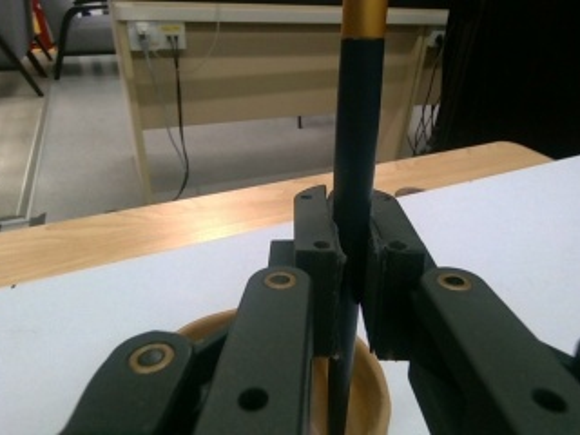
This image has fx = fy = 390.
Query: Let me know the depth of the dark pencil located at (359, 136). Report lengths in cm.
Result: roughly 8.3 cm
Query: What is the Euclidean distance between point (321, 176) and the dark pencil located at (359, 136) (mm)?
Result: roughly 355 mm
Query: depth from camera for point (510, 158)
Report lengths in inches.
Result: roughly 19.7 in
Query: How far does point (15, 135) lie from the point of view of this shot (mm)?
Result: roughly 2149 mm
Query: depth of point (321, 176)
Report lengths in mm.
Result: roughly 436 mm
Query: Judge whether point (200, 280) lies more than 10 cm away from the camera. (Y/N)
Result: Y
